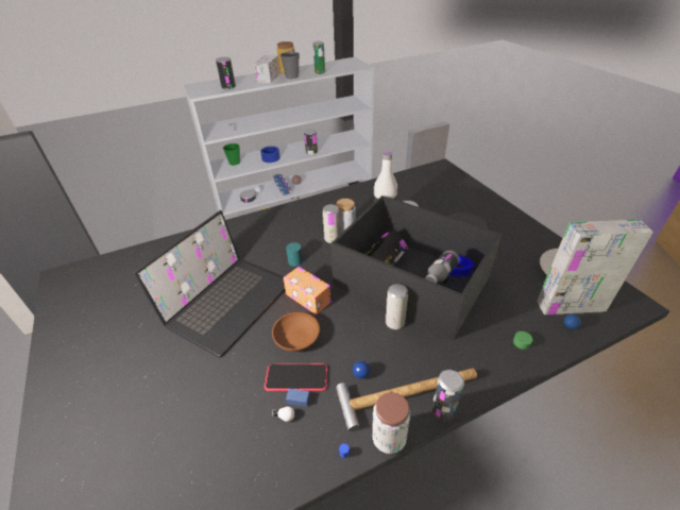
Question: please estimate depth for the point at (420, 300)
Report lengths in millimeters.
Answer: 1094mm

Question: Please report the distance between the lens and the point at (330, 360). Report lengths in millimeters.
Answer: 1072mm

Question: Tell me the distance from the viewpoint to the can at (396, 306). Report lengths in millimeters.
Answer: 1077mm

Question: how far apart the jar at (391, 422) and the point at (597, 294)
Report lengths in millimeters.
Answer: 721mm

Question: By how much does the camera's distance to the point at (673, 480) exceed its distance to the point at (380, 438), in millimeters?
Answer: 623mm

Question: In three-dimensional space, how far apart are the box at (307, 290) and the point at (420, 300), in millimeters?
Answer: 319mm

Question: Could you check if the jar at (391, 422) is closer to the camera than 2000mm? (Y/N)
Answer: Y

